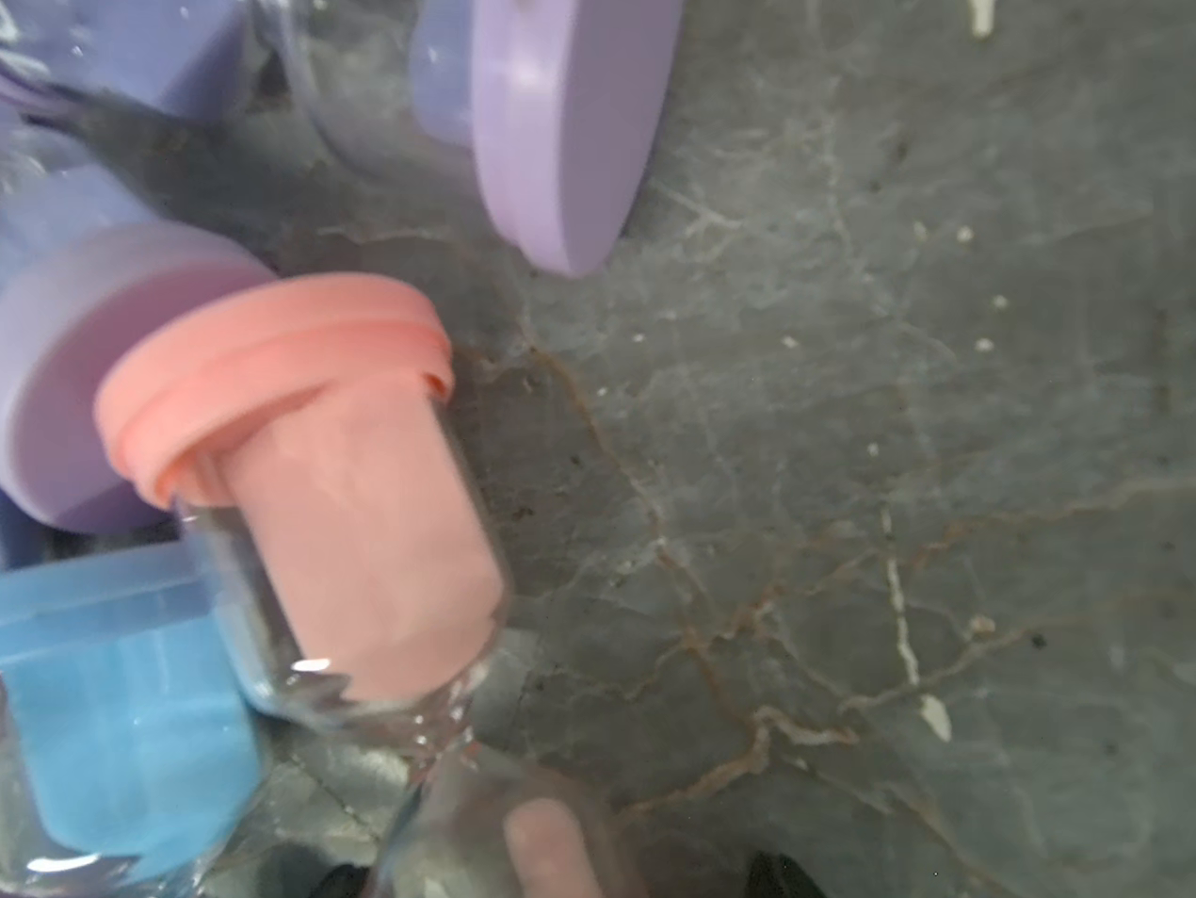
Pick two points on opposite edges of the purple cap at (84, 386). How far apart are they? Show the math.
Real span ≈ 3.9 cm
Edges: (26, 511), (162, 222)
Apparent span = √((162 − 26)² + (511 − 222)²) = 319 px
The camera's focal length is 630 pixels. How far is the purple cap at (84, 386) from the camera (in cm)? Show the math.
Depth = focal length × real span ÷ apparent span = 630 × 3.9 ÷ 319 = 7.7 cm
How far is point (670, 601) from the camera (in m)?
0.10
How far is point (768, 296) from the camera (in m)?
0.09
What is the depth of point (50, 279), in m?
0.07
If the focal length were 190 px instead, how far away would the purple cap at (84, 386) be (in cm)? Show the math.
Depth = focal length × real span ÷ apparent span = 190 × 3.9 ÷ 319 = 2.3 cm
